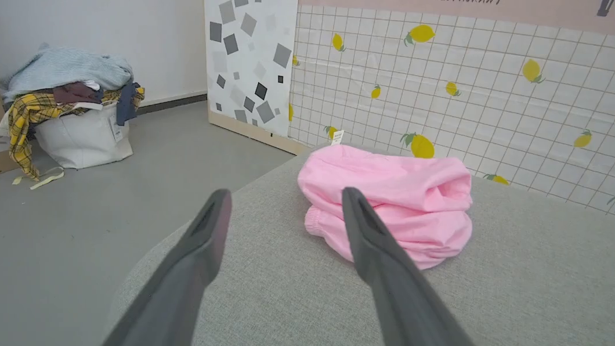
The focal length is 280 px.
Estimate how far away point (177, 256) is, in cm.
7.9
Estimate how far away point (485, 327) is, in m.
0.231
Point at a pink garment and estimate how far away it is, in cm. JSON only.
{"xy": [415, 189], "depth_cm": 28.2}
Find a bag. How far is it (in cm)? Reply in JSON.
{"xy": [82, 140], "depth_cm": 113.4}
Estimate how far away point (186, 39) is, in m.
1.786
